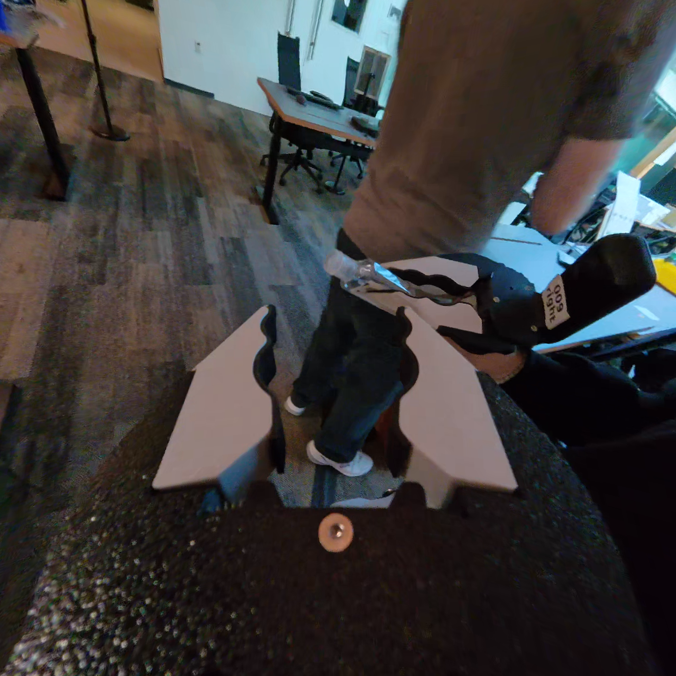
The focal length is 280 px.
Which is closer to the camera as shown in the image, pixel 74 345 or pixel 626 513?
pixel 626 513

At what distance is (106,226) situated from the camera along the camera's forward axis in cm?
166.5

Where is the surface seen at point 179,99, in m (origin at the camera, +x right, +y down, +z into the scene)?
(-1.892, -2.850, 3.384)

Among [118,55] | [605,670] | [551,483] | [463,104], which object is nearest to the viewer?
[605,670]

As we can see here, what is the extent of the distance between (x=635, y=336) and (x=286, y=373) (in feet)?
4.924

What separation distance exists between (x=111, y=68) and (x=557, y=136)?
4.990 m

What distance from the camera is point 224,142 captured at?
3.006m

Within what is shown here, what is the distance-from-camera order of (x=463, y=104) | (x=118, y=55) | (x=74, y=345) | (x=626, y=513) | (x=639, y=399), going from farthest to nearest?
(x=118, y=55) → (x=74, y=345) → (x=463, y=104) → (x=639, y=399) → (x=626, y=513)

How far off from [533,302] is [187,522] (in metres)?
0.299

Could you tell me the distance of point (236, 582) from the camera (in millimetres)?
44

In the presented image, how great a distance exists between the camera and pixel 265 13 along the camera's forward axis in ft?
11.124

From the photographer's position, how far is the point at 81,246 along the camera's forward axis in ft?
4.944

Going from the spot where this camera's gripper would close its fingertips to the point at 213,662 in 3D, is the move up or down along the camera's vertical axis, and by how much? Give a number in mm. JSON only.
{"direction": "down", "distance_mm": 57}

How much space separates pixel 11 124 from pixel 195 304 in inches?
81.47

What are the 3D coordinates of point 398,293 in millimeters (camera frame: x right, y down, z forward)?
(49, -37, 231)

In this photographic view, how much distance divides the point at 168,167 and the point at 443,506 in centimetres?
301.9

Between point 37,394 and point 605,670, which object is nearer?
point 605,670

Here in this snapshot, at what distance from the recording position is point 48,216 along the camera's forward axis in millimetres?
1561

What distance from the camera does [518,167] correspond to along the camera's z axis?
475 millimetres

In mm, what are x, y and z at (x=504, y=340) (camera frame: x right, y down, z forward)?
(142, 2, 242)

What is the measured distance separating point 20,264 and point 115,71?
3.509 m

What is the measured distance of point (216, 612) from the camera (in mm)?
41

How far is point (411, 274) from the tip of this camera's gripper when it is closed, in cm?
11.8

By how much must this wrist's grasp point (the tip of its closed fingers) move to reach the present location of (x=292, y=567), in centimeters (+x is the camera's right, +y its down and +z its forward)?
(-0.7, 5.1, -10.7)

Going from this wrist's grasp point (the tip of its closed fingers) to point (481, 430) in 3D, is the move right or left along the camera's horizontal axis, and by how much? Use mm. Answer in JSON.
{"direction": "right", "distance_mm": 37}

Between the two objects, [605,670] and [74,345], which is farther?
[74,345]

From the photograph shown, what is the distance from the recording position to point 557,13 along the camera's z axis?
13.65 inches
